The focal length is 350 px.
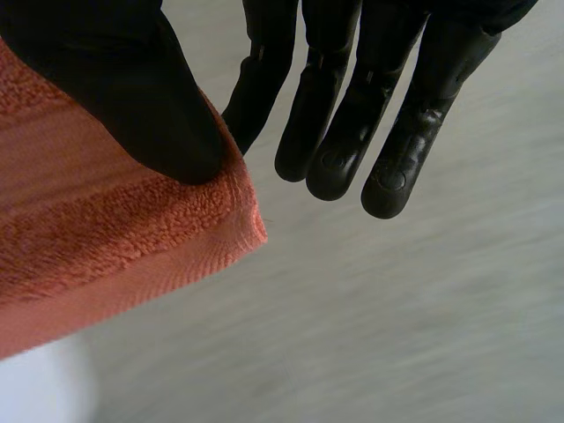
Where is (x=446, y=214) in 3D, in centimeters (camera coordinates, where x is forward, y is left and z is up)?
(55.3, -26.8, -1.0)

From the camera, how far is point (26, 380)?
1.344 feet

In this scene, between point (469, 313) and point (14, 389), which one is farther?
point (469, 313)

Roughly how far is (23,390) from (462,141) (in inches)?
26.93

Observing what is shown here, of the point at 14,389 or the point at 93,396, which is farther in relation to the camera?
the point at 93,396

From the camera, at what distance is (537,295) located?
1.865ft

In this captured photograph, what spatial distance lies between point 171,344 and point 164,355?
0.022 m

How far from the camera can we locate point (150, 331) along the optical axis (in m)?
0.541

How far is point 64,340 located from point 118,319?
7.4 cm

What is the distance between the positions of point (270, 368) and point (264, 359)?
17 millimetres

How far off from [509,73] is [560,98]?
94 millimetres

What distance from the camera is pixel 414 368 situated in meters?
0.565

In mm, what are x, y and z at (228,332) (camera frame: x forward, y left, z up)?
(547, 79, -196)

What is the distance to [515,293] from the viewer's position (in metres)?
0.566

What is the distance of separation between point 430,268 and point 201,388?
16.29 inches

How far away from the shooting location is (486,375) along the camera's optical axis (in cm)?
57.2

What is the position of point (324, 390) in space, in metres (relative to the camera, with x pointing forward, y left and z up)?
(0.559, -0.074, -0.295)

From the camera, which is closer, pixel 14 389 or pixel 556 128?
pixel 14 389

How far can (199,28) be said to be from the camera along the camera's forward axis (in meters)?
0.518

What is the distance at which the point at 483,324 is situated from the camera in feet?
1.860

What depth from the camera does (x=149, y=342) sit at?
0.542m
